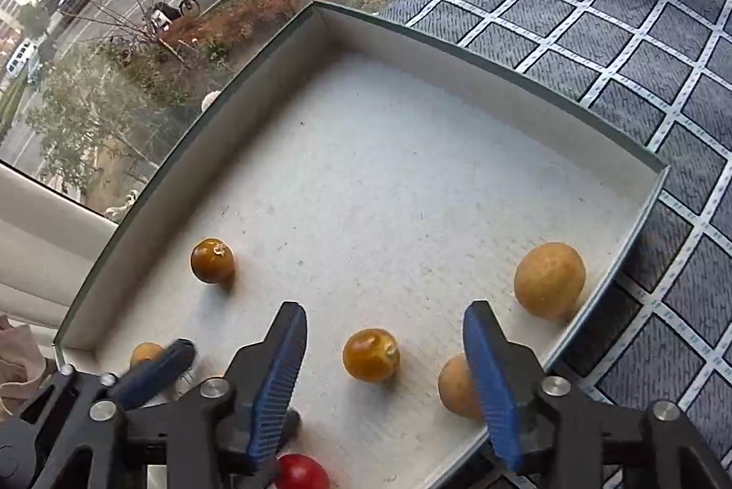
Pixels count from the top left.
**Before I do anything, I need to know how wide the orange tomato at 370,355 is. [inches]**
That'd be about 0.9 inches.

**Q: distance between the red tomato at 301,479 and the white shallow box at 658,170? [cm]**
Around 17.8 centimeters, point to point.

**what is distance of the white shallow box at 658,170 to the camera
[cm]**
Looks like 11.6 centimeters.

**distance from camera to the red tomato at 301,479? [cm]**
The red tomato at 301,479 sits about 12.7 centimeters away.

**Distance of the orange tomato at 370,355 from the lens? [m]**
Estimated at 0.140 meters.

